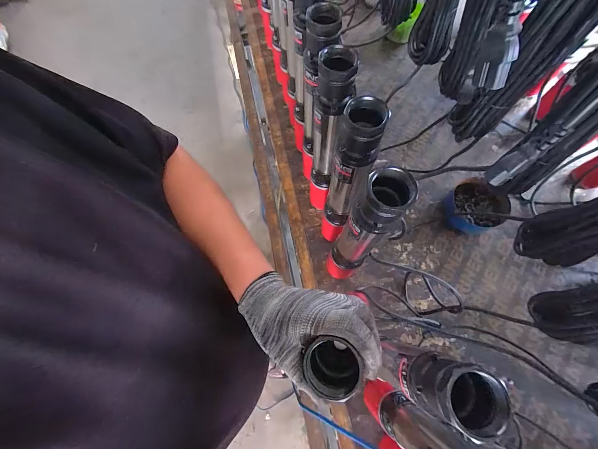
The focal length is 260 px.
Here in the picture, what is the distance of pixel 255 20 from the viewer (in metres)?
1.011

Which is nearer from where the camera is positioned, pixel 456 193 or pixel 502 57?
pixel 502 57

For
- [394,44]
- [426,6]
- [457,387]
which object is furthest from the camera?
[394,44]

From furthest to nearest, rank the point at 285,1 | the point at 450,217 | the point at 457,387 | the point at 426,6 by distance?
the point at 450,217 → the point at 285,1 → the point at 426,6 → the point at 457,387

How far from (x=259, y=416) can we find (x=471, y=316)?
1125mm

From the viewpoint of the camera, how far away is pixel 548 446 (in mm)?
562

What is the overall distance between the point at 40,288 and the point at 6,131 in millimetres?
101

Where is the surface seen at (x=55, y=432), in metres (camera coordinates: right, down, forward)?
(-0.150, 0.129, 0.163)

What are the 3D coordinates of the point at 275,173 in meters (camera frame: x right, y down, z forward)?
(-0.132, -0.284, 1.481)

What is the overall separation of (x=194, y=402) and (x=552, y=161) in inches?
18.86

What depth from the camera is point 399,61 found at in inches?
35.97

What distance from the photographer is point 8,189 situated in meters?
0.158

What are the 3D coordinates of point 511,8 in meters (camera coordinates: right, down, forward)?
(0.146, -0.148, 0.182)

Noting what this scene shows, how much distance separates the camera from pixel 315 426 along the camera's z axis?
580mm

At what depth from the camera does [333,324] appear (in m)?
0.241

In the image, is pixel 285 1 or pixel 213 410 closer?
pixel 213 410

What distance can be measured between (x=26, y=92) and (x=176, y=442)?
31.3cm

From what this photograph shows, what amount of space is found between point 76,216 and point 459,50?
531mm

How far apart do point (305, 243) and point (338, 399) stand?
507mm

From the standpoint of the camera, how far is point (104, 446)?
19.2 cm

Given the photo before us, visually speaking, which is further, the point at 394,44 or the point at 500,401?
the point at 394,44

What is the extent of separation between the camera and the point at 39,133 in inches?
7.18

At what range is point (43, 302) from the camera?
163 millimetres
